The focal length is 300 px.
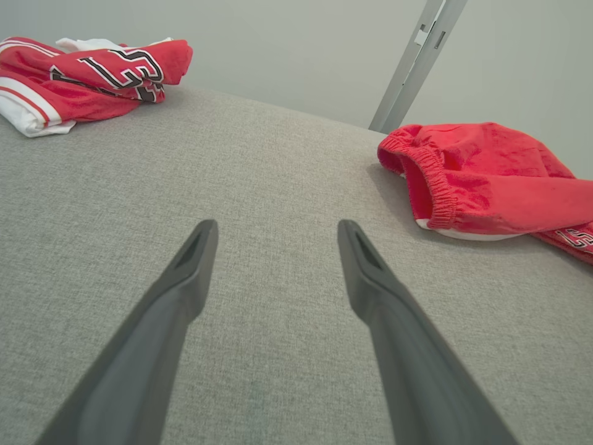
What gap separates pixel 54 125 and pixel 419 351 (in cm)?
31.9

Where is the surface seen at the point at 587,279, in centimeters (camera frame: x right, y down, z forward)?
(28.3, 5.5, 31.2)

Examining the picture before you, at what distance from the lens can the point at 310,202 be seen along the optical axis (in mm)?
268

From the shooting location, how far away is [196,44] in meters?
0.632

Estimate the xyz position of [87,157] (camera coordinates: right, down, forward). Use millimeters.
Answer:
(-175, -55, 233)

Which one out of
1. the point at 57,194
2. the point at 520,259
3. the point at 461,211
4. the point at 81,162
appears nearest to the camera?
the point at 57,194

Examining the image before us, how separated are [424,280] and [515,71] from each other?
2.352 ft

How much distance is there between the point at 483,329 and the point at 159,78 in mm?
358

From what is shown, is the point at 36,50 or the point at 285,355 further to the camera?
the point at 36,50

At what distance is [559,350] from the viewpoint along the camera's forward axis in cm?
23.6

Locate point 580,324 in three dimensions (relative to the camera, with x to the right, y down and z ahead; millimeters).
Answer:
(233, 84, 262)

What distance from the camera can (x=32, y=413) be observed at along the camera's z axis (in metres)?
0.122

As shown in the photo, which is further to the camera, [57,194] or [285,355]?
[57,194]

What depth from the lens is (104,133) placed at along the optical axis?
0.862 feet

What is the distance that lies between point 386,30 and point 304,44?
17.3 cm

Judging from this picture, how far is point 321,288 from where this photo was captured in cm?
20.9

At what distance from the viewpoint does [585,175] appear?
0.881 m

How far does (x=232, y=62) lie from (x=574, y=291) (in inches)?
27.16

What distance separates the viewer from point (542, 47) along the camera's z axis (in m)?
0.668

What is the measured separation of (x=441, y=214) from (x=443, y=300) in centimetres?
7.1

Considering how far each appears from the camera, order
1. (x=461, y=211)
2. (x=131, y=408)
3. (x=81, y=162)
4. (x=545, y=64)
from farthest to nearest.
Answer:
(x=545, y=64)
(x=461, y=211)
(x=81, y=162)
(x=131, y=408)

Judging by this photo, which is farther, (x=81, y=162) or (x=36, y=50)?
(x=36, y=50)

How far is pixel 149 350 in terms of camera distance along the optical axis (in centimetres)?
6.1
